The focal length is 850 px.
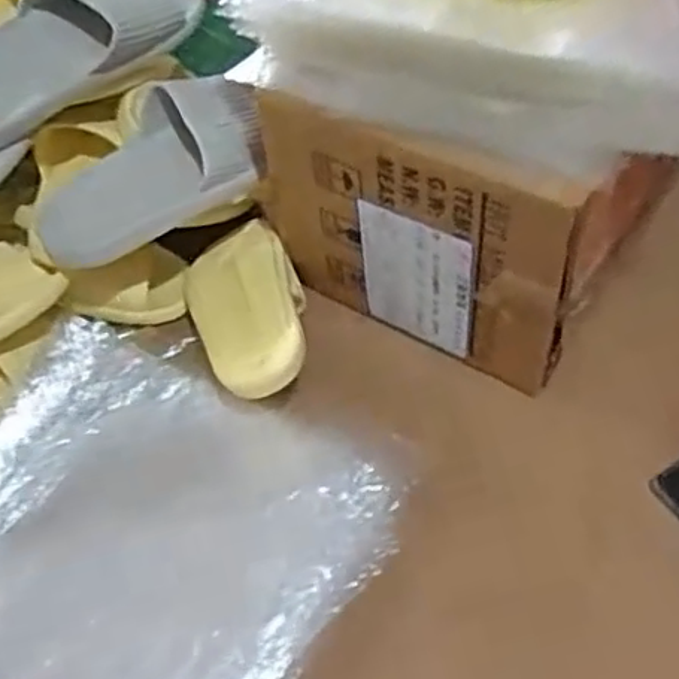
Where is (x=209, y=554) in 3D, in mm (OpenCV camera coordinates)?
(-104, 172, 679)

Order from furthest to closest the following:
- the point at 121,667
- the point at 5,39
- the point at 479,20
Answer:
1. the point at 5,39
2. the point at 121,667
3. the point at 479,20

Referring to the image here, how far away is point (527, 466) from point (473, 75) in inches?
13.86

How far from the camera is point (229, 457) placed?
0.726m

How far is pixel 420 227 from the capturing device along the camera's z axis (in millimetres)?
675

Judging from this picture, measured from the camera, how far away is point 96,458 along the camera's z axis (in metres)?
0.727

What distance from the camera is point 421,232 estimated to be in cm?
67.9

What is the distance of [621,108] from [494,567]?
0.411m

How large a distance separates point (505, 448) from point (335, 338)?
186 mm

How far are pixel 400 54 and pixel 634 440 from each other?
15.14 inches

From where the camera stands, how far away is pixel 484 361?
0.759 m

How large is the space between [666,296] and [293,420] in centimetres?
37.9

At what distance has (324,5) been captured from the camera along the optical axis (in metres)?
0.582

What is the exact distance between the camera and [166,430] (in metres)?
0.740

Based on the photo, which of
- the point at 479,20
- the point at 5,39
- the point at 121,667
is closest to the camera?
the point at 479,20

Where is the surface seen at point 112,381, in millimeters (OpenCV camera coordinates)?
(-202, 37, 758)

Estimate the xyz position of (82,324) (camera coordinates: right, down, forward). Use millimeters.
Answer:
(-238, -14, 788)

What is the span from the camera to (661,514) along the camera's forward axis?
727 mm

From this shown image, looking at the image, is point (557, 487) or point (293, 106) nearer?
point (293, 106)

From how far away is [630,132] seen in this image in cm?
56.3

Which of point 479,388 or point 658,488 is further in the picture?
point 479,388

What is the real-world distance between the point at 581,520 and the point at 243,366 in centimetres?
32.4

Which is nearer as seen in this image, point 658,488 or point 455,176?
point 455,176
